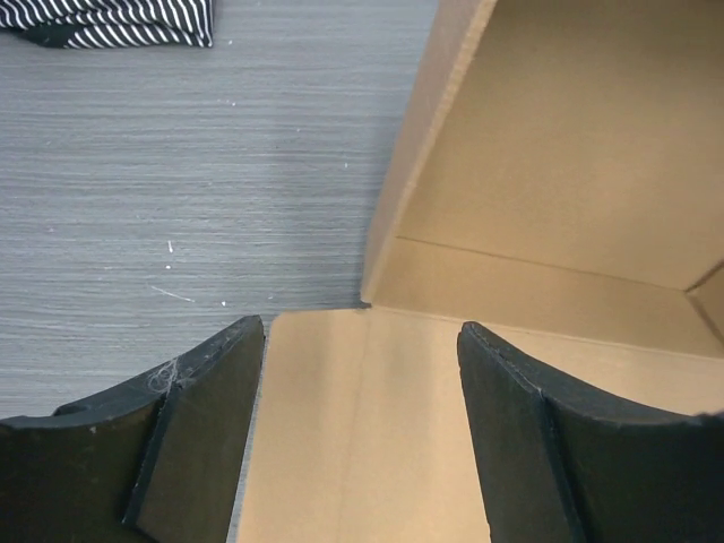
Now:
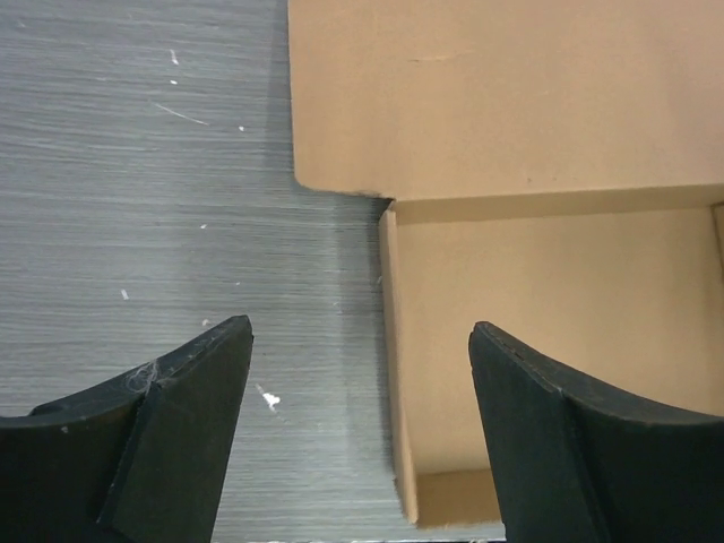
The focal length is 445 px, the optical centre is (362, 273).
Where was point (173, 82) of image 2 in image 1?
[168, 267]
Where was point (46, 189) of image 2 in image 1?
[49, 365]
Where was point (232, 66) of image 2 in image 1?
[218, 250]
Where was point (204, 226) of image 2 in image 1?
hidden
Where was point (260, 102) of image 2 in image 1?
[241, 279]
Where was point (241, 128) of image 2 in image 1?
[223, 303]
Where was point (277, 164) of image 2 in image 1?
hidden
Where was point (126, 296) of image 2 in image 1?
hidden
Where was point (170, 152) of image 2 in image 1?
[159, 327]
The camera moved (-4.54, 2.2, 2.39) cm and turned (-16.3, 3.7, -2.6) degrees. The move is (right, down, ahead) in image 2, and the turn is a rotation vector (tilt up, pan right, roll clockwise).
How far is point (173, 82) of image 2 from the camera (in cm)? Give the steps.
In image 1: (168, 267)
Lens distortion: small
Corrected for the turn = (168, 267) rotated by (16.3, -3.7, 2.6) degrees = (125, 123)
Disparity in x = 125 − 173 = -48 px
Pixels from centre = 125 − 362 = -237 px
Depth = (focal length × move right − pixels from centre × move ahead) ÷ disparity = (445 × (-4.54) − (-237) × 2.39) ÷ (-48) = (-2020.3 − (-566.43)) ÷ (-48) = -1453.87 ÷ (-48) = 30.3 cm
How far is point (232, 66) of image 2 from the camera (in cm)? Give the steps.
In image 1: (218, 250)
Lens distortion: small
Corrected for the turn = (218, 250) rotated by (16.3, -3.7, 2.6) degrees = (180, 107)
Disparity in x = 180 − 232 = -52 px
Pixels from centre = 180 − 362 = -182 px
Depth = (focal length × move right − pixels from centre × move ahead) ÷ disparity = (445 × (-4.54) − (-182) × 2.39) ÷ (-52) = (-2020.3 − (-434.98)) ÷ (-52) = -1585.32 ÷ (-52) = 30.5 cm
